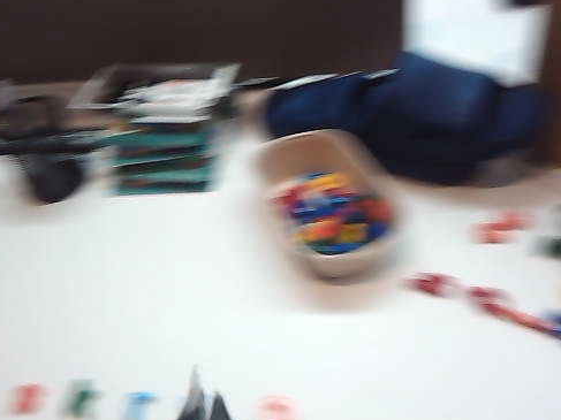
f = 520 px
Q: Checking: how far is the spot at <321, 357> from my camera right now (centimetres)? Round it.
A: 43 cm.
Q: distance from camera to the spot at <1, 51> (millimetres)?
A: 730 mm.
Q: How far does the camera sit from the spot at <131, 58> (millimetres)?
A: 726 mm.
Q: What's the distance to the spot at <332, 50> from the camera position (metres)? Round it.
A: 0.70 m.
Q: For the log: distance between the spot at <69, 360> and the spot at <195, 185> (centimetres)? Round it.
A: 24 cm.
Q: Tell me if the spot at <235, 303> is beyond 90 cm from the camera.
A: Nope.
